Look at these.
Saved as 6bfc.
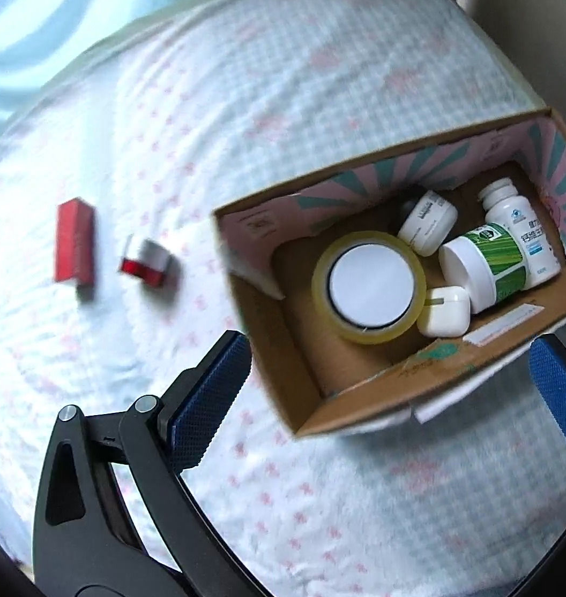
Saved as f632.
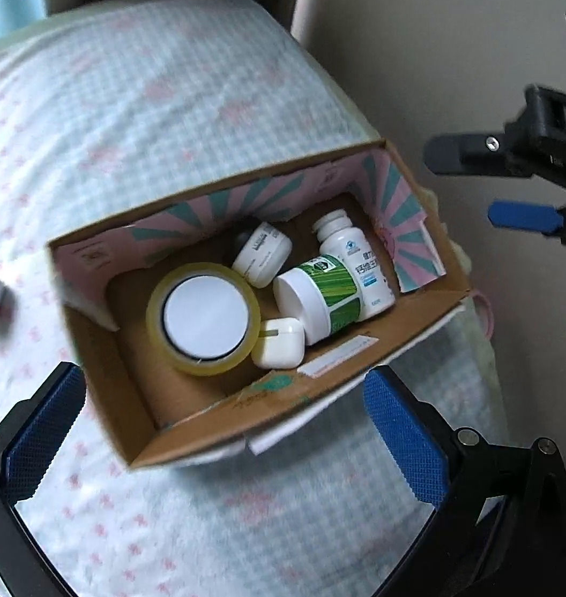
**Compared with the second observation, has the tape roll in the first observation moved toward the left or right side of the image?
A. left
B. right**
B

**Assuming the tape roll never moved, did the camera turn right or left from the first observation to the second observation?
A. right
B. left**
A

